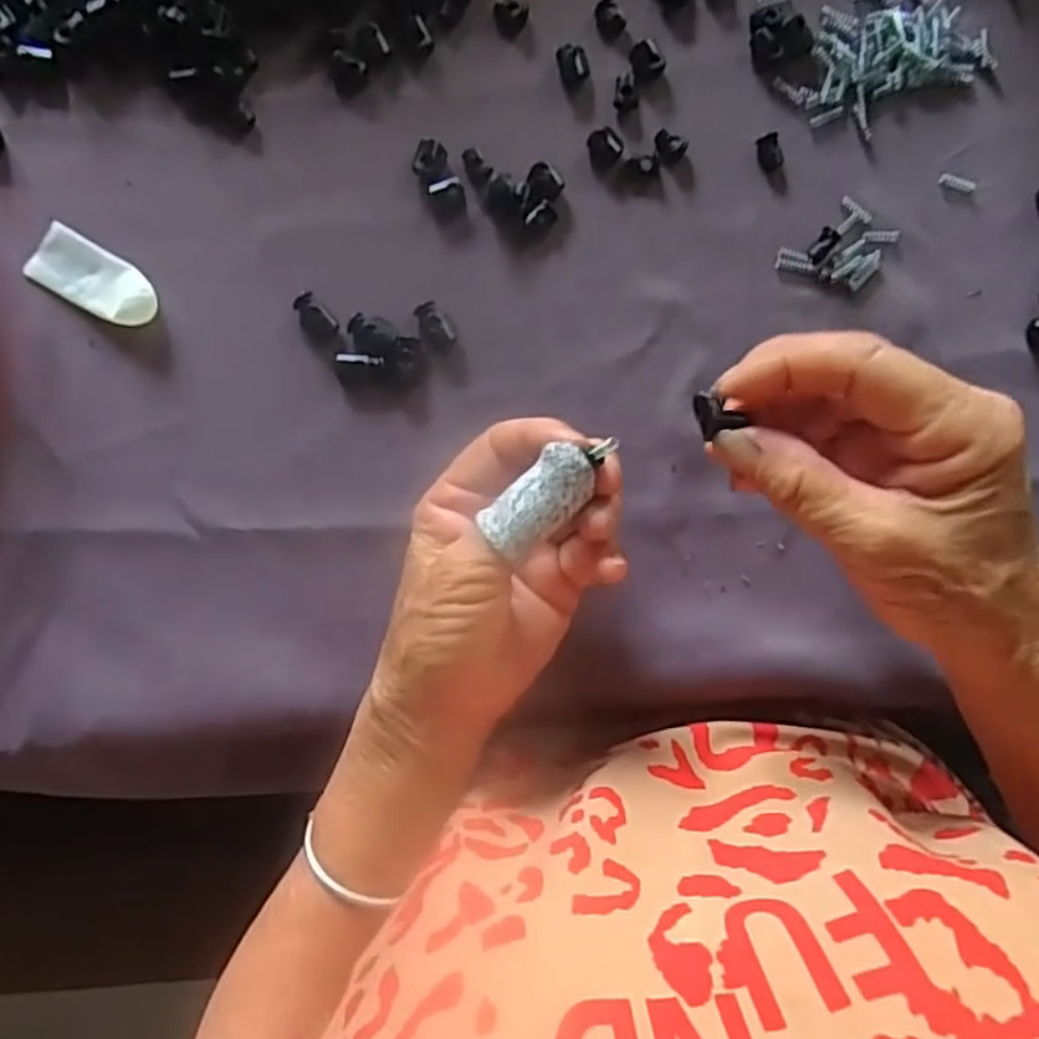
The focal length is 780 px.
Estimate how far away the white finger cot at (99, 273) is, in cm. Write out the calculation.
Edges: (37, 245), (156, 315)
Real span ≈ 5.8 cm
Span in pixels = √((156 − 37)² + (315 − 245)²) = 138 px
Depth = focal length × real span / span in pixels = 780 × 5.8 / 138 = 32.8 cm
